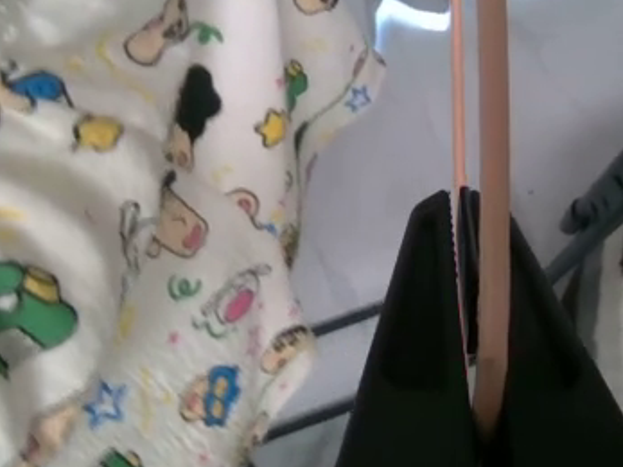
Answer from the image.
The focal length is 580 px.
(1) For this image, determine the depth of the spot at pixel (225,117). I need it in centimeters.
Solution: 33.2
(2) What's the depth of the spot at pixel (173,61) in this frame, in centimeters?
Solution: 26.7
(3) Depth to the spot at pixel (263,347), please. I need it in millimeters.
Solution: 451
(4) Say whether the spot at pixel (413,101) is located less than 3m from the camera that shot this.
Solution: Yes
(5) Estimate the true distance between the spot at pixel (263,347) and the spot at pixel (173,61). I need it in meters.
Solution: 0.246
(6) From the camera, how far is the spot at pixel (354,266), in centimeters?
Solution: 109.1
